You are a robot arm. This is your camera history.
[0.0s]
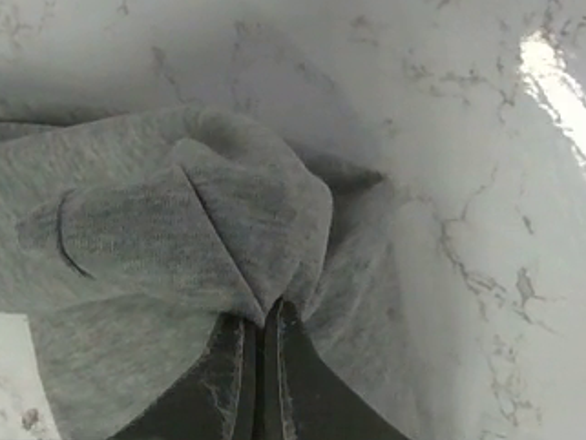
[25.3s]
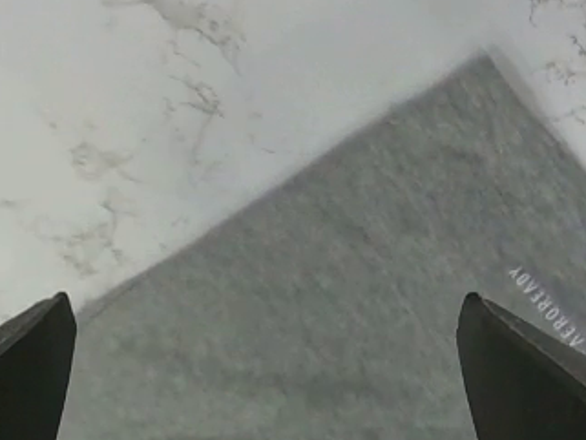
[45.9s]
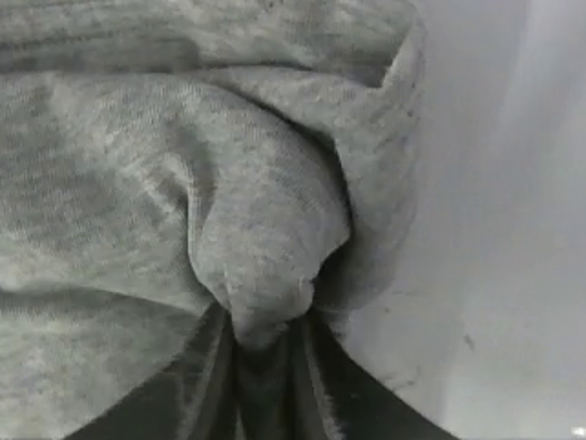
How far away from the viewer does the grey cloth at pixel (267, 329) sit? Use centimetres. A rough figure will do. 12 cm
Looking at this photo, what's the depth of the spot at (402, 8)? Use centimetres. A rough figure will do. 12 cm
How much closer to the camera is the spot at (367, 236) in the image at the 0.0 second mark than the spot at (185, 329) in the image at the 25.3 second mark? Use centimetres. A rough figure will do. 10 cm
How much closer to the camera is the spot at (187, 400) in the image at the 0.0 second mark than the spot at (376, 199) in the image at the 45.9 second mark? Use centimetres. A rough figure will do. 3 cm
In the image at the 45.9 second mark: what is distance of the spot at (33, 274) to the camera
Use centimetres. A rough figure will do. 14 cm
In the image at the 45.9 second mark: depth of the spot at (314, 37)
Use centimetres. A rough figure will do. 12 cm
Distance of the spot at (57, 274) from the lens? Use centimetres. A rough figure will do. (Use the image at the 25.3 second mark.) 36 cm
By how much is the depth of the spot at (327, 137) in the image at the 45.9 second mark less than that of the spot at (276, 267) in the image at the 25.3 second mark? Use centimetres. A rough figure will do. 20 cm
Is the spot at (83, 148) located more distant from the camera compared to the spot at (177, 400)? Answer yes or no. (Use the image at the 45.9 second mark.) yes
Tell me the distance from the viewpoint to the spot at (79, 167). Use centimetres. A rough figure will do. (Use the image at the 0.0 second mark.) 22 cm
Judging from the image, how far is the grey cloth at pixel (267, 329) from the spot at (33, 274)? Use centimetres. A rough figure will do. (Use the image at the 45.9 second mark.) 5 cm
